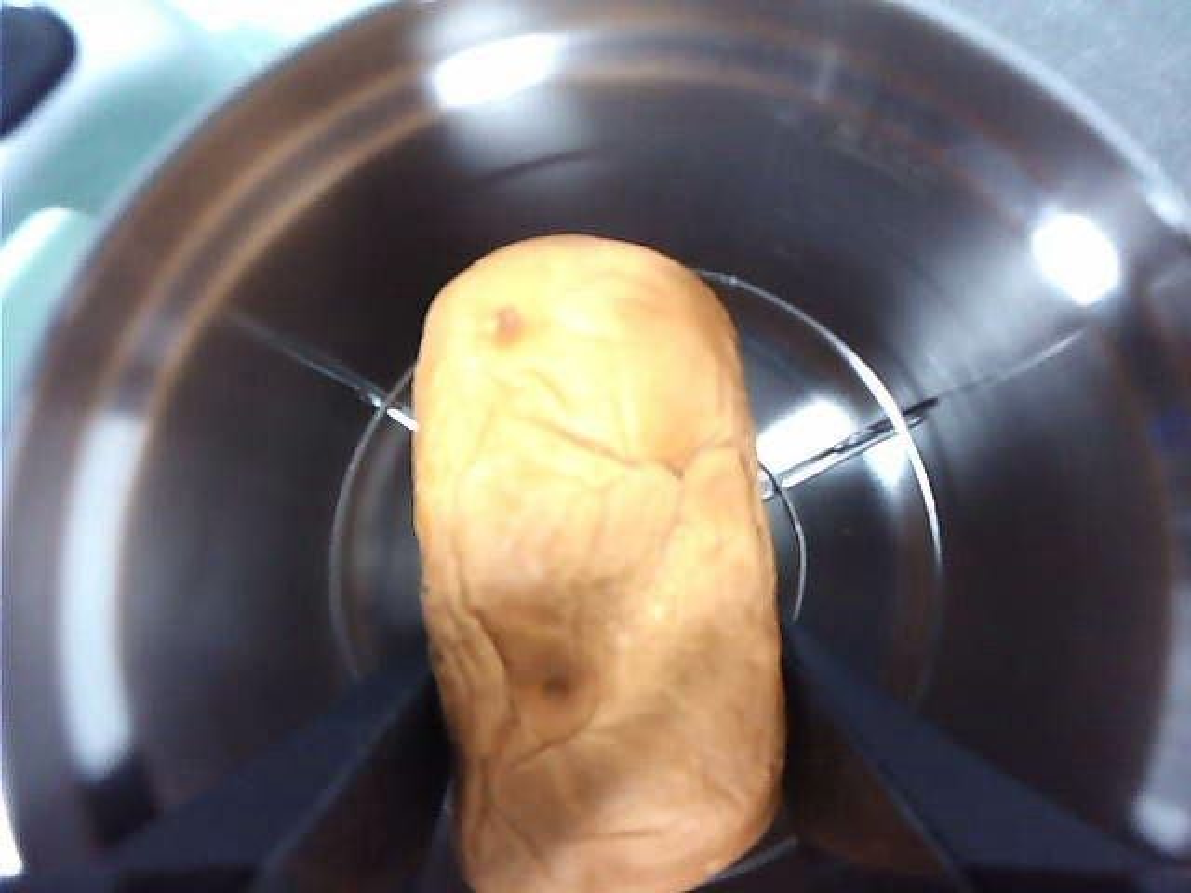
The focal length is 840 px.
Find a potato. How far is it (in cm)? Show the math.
Pixel: (592, 559)
Edge pixels: (424, 580), (772, 550)
Size in pixels = √((772 − 424)² + (580 − 550)²) = 349 px
Physical size ≈ 4.3 cm
Depth = focal length × physical size / size in pixels = 840 × 4.3 / 349 = 10.3 cm
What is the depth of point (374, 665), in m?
0.163
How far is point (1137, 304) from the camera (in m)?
0.114
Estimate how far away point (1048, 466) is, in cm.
13.1
